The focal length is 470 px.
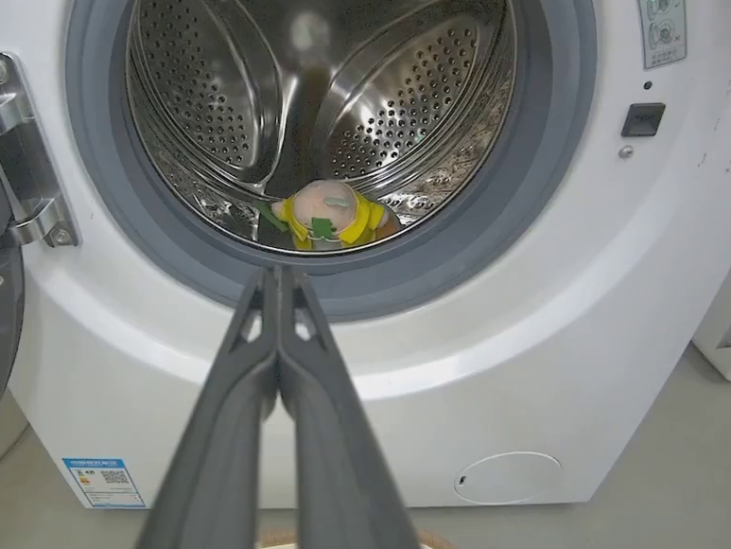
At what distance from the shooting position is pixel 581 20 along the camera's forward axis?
0.927ft

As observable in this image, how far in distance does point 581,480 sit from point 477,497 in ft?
0.376

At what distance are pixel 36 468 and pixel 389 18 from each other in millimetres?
781

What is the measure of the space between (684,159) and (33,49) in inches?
16.93

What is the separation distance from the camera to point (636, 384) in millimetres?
464

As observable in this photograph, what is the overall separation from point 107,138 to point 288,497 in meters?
0.434

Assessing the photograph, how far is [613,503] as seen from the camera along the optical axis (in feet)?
2.075

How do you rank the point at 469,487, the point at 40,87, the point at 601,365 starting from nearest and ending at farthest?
1. the point at 40,87
2. the point at 601,365
3. the point at 469,487

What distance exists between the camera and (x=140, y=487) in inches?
20.04

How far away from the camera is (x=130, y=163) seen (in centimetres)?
32.2

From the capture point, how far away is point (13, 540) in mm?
521

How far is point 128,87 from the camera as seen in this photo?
0.982 ft

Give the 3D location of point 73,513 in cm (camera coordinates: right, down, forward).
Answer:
(-37.9, 31.5, 55.6)

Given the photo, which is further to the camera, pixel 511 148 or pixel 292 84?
pixel 292 84

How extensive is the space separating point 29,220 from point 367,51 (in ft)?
1.551

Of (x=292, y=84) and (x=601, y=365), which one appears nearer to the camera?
(x=601, y=365)

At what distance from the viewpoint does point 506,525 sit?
59.8cm

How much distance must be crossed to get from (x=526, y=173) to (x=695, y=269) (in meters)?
0.154

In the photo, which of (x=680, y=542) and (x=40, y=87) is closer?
(x=40, y=87)

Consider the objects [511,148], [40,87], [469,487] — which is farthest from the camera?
[469,487]

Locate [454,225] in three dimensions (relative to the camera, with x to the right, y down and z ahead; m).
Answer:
(0.073, -0.041, 0.411)

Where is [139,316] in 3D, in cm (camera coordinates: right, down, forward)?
(-19.8, 3.8, 38.1)

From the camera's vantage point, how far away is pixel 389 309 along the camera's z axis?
40.1cm
